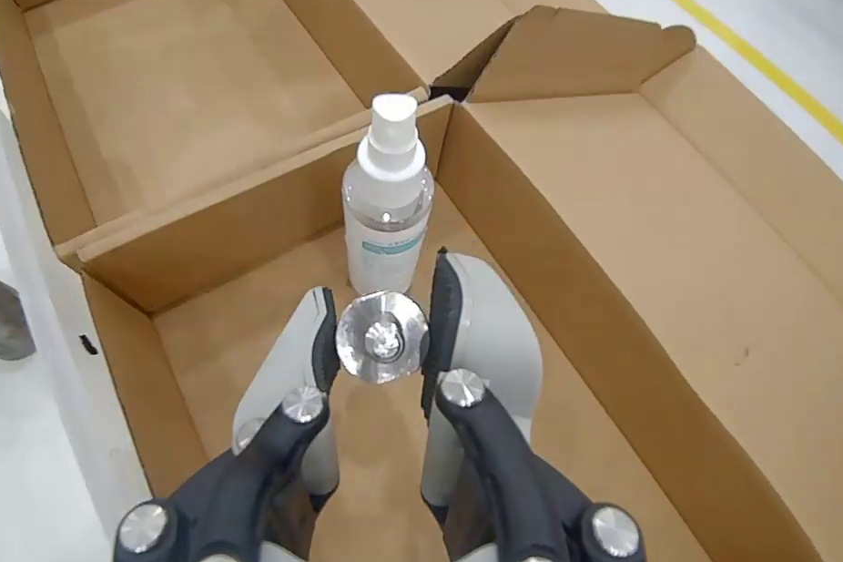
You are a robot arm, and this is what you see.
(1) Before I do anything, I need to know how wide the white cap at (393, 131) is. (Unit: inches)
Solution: Approximately 0.8 in.
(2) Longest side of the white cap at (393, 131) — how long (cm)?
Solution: Approximately 3.3 cm.
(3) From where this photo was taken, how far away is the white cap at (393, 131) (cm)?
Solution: Approximately 14.8 cm.
